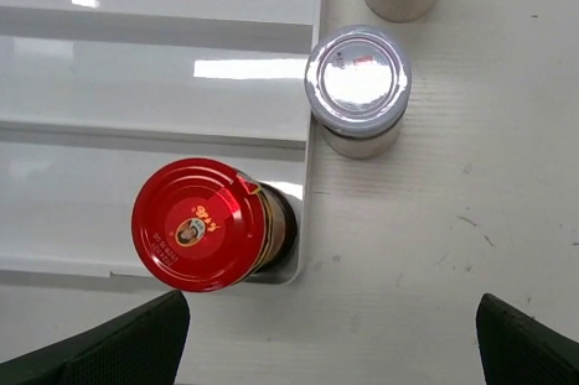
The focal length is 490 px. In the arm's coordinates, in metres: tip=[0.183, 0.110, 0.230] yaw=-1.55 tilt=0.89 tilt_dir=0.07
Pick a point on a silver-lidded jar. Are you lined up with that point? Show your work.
Silver-lidded jar: pixel (357, 86)
Going straight down, the gripper lands at: (360, 272)
Gap right in the image ≈ 0.002 m
Gap up in the image ≈ 0.110 m
Image right, in the arm's axes = (cos(yaw), sin(yaw)) = (cos(-1.55), sin(-1.55)) = (0.021, -1.000)
Image up, in the arm's axes = (-sin(yaw), cos(yaw)) = (1.000, 0.021)
Move = gap right × image right + gap up × image up = 0.002 × (0.021, -1.000) + 0.110 × (1.000, 0.021) = (0.110, 0.000) m
New position = tip + move = (0.183, 0.110) + (0.110, 0.000) = (0.293, 0.110) m
Length of the move = √(0.110² + 0.000²) = 0.110 m
Lined up (within 0.02 m)? 0.110 ≥ 0.02, so no
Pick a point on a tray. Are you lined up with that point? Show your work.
Tray: pixel (140, 95)
Going straight down, the gripper lands at: (360, 272)
Gap right in the image ≈ -0.167 m
Gap up in the image ≈ 0.134 m
Image right, in the arm's axes = (cos(yaw), sin(yaw)) = (cos(-1.55), sin(-1.55)) = (0.021, -1.000)
Image up, in the arm's axes = (-sin(yaw), cos(yaw)) = (1.000, 0.021)
Move = gap right × image right + gap up × image up = -0.167 × (0.021, -1.000) + 0.134 × (1.000, 0.021) = (0.130, 0.170) m
New position = tip + move = (0.183, 0.110) + (0.130, 0.170) = (0.313, 0.280) m
Length of the move = √(0.130² + 0.170²) = 0.214 m
Lined up (within 0.02 m)? 0.214 ≥ 0.02, so no
